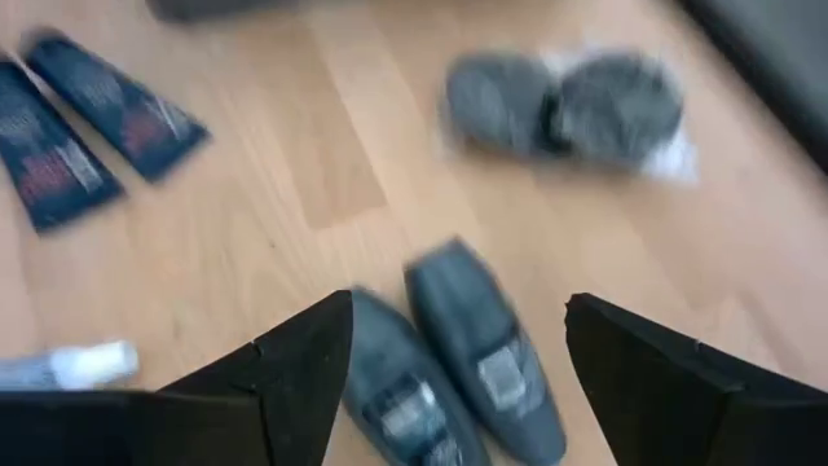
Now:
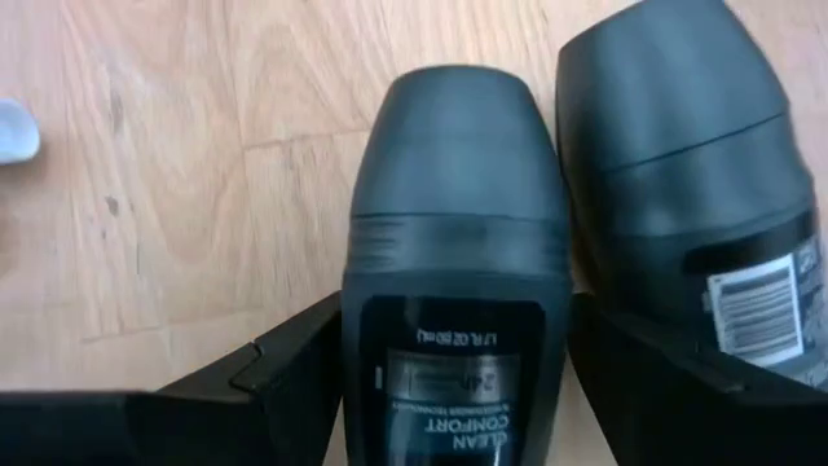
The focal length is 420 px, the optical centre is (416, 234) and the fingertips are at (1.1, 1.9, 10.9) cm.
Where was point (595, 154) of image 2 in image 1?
[424, 314]
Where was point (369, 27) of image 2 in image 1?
[313, 260]
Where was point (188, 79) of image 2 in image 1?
[215, 308]
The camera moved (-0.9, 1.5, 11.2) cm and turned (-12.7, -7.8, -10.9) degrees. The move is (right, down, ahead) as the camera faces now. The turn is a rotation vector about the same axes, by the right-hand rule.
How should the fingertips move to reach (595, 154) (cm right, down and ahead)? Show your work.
Match in image 1: (424, 314)
Lens distortion: small
With the camera's turn undone = (424, 314) rotated by (12.7, 7.8, 10.9) degrees = (475, 226)
Parallax in x = 475 − 595 = -120 px
Pixels from centre = 475 − 416 = 59 px
Depth = (focal length × move right − pixels from centre × move ahead) / parallax = (420 × (-0.9) − 59 × 11.2) / (-120) = (-378 − 660.8) / (-120) = -1038.8 / (-120) = 8.7 cm
Right of the camera = (x − centre x) × depth / focal length = (595 − 416) × 8.7 / 420 = 3.7 cm
Down from the camera = (y − centre y) × depth / focal length = (154 − 234) × 8.7 / 420 = -1.7 cm
From the fingertips = (right, down, depth) − fingertips = (3.7, -1.7, 8.7) − (1.1, 1.9, 10.9) = (2.6, -3.6, -2.2) cm
Between the fingers? no
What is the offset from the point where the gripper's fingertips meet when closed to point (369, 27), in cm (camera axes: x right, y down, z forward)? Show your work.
Match in image 1: (313, 260)
Lens distortion: small
With the camera's turn undone = (313, 260) rotated by (12.7, 7.8, 10.9) degrees = (377, 153)
Parallax in y = 153 − 27 = 126 px
Pixels from centre = 153 − 234 = -81 px
Depth = (focal length × move down − pixels from centre × move ahead) / parallax = (420 × 1.5 − (-81) × 11.2) / 126 = (630 − (-907.2)) / 126 = 1537.2 / 126 = 12.2 cm
Right of the camera = (x − centre x) × depth / focal length = (369 − 416) × 12.2 / 420 = -1.4 cm
Down from the camera = (y − centre y) × depth / focal length = (27 − 234) × 12.2 / 420 = -6.0 cm
From the fingertips = (right, down, depth) − fingertips = (-1.4, -6.0, 12.2) − (1.1, 1.9, 10.9) = (-2.5, -7.9, 1.3) cm
Between the fingers? no
